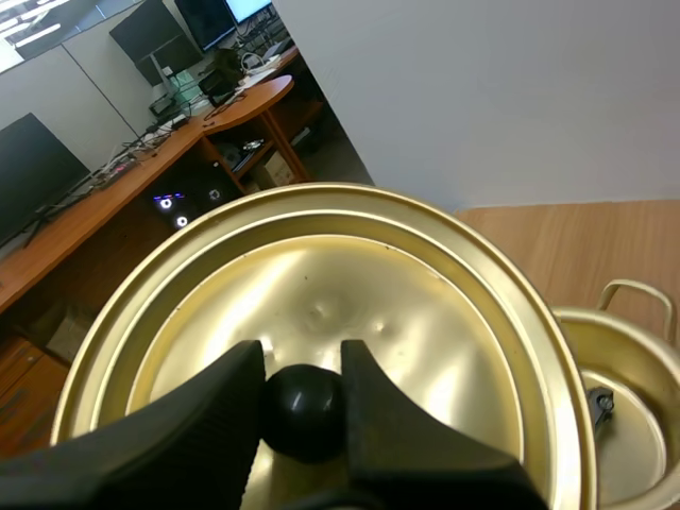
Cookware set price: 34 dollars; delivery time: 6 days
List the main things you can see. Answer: Golden lid, golden pot, desks, monitors, cables, white partition
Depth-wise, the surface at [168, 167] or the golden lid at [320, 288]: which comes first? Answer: The golden lid at [320, 288].
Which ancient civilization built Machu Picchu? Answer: Machu Picchu was built by the Inca.
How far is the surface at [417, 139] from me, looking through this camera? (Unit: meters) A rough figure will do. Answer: 0.58 m.
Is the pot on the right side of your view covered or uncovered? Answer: The pot on the right is uncovered, so its inside can be seen.
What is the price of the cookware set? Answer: 34 dollars
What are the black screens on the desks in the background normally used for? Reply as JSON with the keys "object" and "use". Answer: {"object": "computer monitor", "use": "showing images and text from a computer"}
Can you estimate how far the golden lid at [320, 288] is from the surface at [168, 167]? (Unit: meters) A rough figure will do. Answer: 2.33 m.
